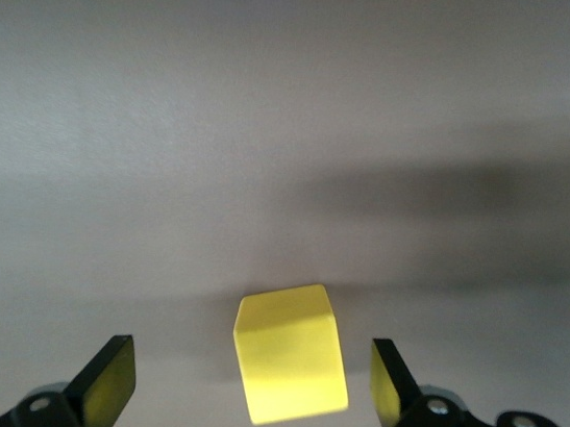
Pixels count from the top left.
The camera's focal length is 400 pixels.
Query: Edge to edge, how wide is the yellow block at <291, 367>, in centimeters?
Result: Best guess: 5 cm.
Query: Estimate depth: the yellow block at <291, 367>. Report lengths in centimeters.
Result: The depth is 19 cm.
